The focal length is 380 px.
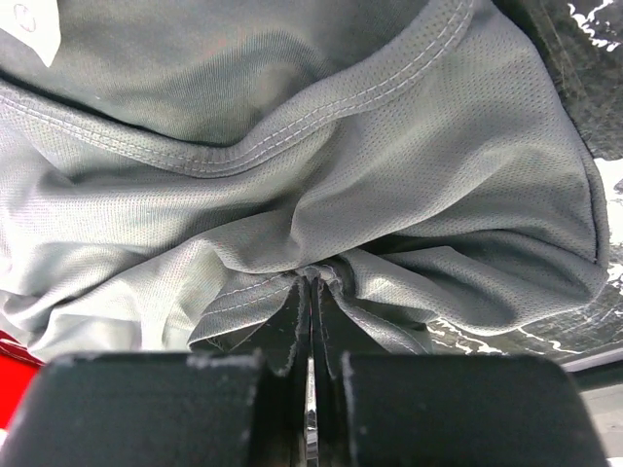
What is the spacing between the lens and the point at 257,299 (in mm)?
154

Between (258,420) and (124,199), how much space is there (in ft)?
0.445

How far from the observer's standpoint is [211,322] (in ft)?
0.520

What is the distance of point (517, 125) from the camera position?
0.353 ft

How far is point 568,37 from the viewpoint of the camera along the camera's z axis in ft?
0.318

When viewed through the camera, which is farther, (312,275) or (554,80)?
(312,275)

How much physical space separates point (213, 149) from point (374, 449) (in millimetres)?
129

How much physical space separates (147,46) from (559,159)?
128 mm

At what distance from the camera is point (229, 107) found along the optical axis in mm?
128

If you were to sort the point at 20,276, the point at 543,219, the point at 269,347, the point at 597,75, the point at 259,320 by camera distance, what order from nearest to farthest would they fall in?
1. the point at 269,347
2. the point at 597,75
3. the point at 543,219
4. the point at 259,320
5. the point at 20,276

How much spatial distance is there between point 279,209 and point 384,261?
0.154 ft

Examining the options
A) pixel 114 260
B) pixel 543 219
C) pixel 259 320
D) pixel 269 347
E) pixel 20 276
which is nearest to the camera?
pixel 269 347

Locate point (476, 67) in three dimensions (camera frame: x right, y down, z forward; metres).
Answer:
(0.043, -0.045, 0.100)

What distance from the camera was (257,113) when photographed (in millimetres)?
129

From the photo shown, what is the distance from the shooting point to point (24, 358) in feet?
1.605

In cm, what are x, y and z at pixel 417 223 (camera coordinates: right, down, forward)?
(3.8, -0.5, 14.1)

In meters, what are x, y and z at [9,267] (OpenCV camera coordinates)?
(-0.176, 0.017, 0.217)

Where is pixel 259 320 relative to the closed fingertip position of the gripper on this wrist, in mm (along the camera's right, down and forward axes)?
(-20, 13, 0)

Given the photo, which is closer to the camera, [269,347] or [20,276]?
[269,347]

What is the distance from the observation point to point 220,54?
0.372ft

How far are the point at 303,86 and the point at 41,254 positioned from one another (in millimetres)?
166

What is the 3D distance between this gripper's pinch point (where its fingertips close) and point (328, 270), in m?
0.010

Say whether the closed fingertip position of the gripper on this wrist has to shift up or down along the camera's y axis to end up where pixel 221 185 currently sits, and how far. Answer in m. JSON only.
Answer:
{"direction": "up", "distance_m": 0.039}

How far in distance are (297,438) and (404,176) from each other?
0.088 m

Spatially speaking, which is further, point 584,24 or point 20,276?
point 20,276

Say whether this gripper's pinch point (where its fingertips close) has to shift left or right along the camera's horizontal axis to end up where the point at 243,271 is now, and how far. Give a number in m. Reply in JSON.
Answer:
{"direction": "left", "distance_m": 0.028}

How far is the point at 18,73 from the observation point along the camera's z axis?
118 mm
